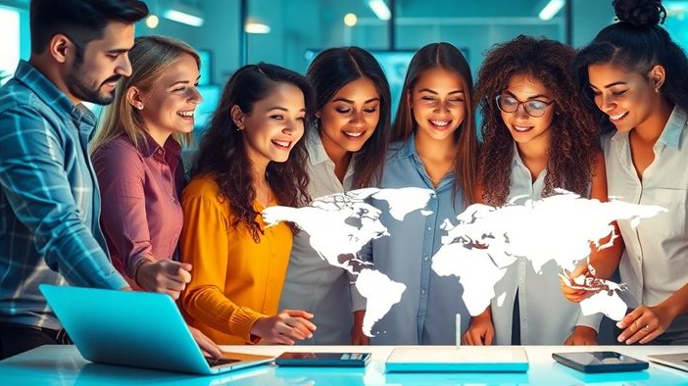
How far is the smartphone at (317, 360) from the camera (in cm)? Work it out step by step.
Opposite edges: (275, 359), (368, 359)
True size across the line of sight: about 20.1 cm
Size in the image = 368 - 275 = 93 px
Focal length: about 1010 px
Depth = focal length * true size / size in the image = 1010 * 20.1 / 93 = 218.3 cm
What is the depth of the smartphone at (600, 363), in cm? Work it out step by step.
Opposite edges: (558, 363), (643, 360)
True size across the line of sight: about 18.2 cm
Size in the image = sqrt((643 - 558)^2 + (363 - 360)^2) = 85 px
Depth = focal length * true size / size in the image = 1010 * 18.2 / 85 = 216.3 cm
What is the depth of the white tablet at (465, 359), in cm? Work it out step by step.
Opposite edges: (385, 360), (529, 360)
True size across the line of sight: about 31.2 cm
Size in the image = 529 - 385 = 144 px
Depth = focal length * true size / size in the image = 1010 * 31.2 / 144 = 218.8 cm
